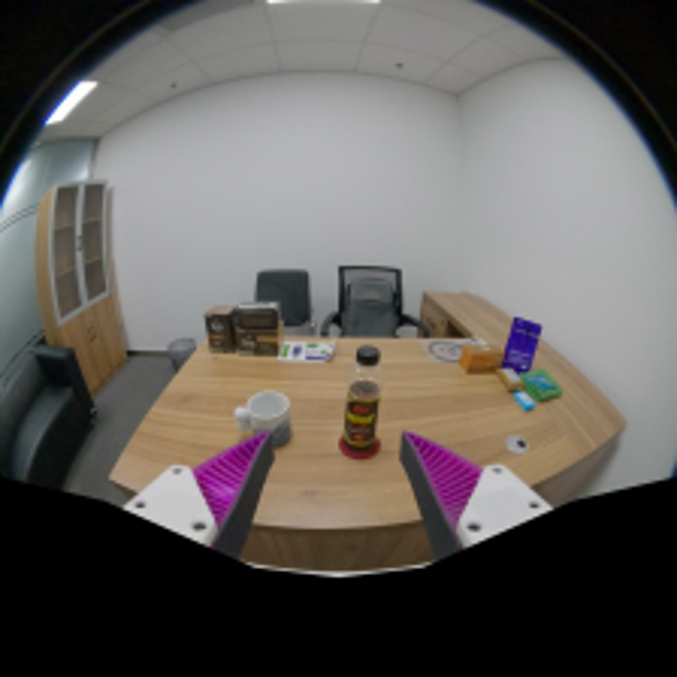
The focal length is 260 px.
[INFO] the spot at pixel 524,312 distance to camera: 126 centimeters
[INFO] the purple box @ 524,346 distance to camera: 77 centimeters
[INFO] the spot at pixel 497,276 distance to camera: 151 centimeters
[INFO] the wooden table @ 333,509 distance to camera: 39 centimeters
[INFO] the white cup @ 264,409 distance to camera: 56 centimeters
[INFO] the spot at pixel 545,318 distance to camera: 108 centimeters
